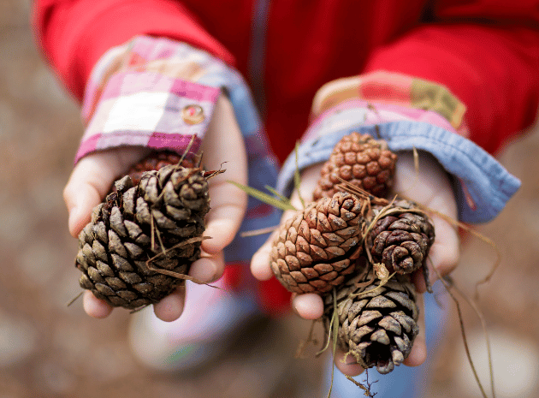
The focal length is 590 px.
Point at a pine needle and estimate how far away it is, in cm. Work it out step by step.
Position in the image: (263, 197)
Endpoints: (227, 180), (294, 210)
Size in the image = sqrt((294 - 227)**2 + (210 - 180)**2) = 73 px
Real size ~ 3.5 cm
Distance from the camera = focal length * real size / size in the image = 590 * 3.5 / 73 = 28.3 cm
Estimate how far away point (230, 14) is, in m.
0.35
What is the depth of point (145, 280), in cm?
24.7
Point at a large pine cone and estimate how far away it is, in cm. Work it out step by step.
Position in the image: (144, 237)
Endpoints: (96, 295), (198, 169)
Size in the image = sqrt((198 - 96)**2 + (295 - 169)**2) = 162 px
Real size ~ 6.7 cm
Distance from the camera = focal length * real size / size in the image = 590 * 6.7 / 162 = 24.4 cm
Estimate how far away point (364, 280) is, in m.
0.25
